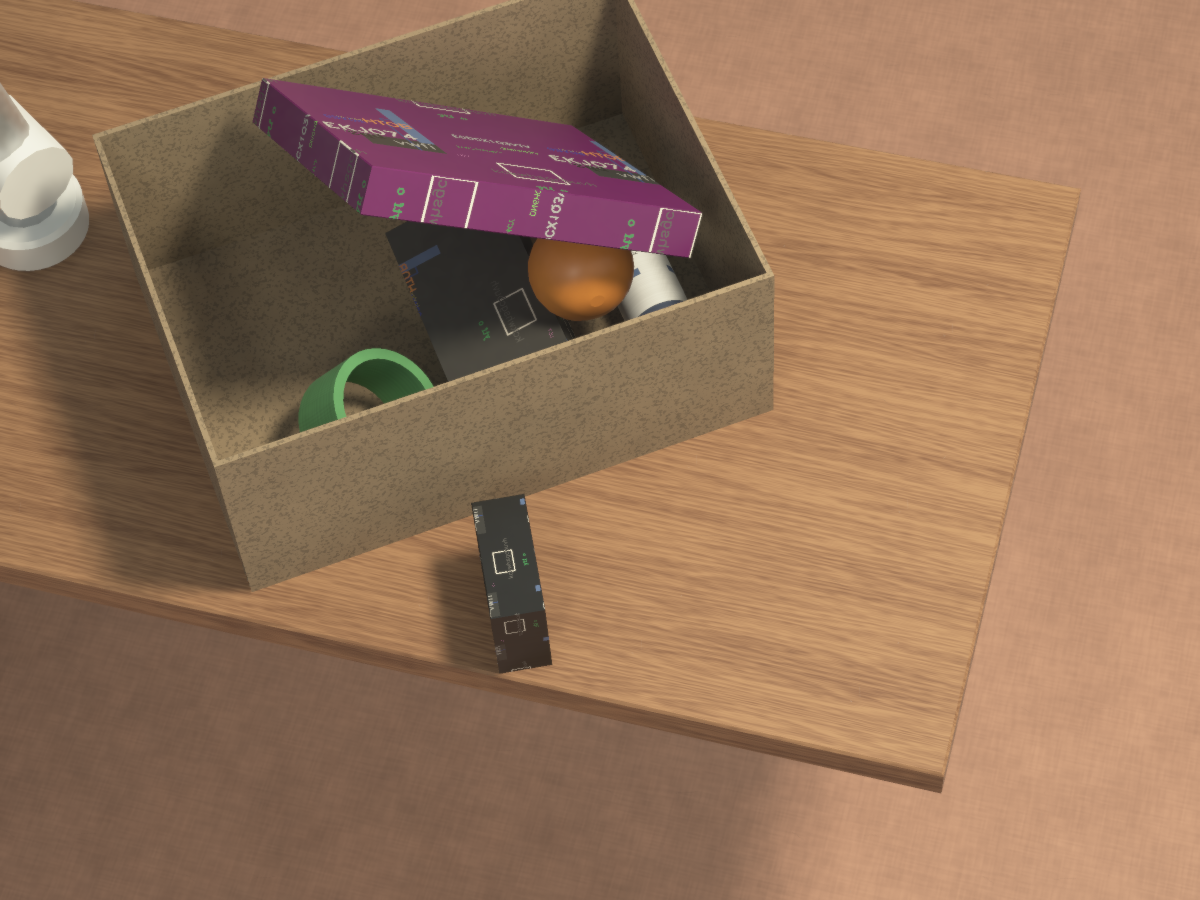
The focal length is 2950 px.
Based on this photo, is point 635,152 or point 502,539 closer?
point 502,539

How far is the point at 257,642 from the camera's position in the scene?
2.917 meters

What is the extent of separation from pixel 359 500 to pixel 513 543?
0.117m

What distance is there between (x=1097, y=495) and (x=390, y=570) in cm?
107.9

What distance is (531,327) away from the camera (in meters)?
2.101

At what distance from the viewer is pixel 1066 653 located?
286.9cm

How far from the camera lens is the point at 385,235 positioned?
225.0 cm

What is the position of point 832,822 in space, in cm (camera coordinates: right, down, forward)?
(21.9, 35.1, 278.7)

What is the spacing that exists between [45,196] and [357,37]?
1.162 metres

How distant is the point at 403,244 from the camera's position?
7.107 feet

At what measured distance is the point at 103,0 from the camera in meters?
3.364

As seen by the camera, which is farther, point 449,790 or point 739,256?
point 449,790

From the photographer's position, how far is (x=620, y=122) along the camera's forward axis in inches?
90.43

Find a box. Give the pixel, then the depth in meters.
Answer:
(473, 170), 1.964 meters

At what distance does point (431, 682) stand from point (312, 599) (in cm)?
80.6

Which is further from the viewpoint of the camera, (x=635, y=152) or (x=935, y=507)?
(x=635, y=152)

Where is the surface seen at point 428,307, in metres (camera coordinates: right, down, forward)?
(-0.124, -0.103, 2.136)

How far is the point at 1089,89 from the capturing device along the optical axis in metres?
3.232
